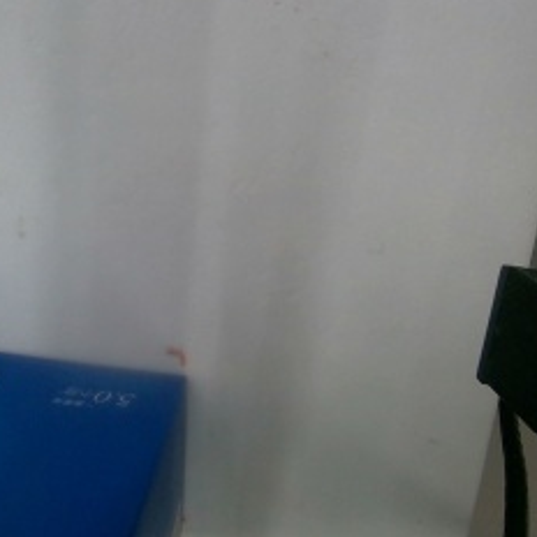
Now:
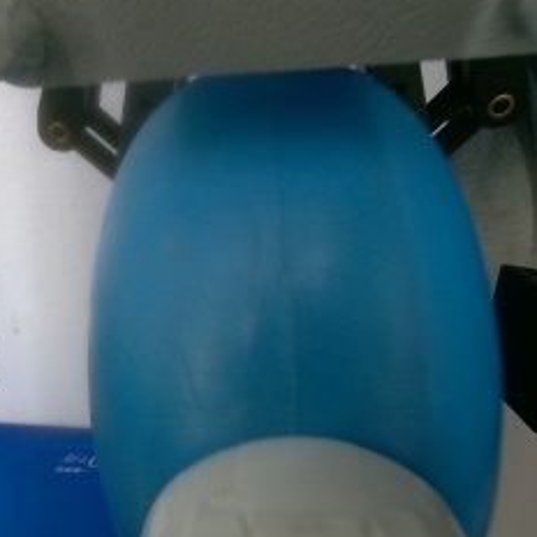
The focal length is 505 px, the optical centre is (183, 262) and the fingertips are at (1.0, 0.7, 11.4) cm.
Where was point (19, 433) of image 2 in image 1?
[15, 365]
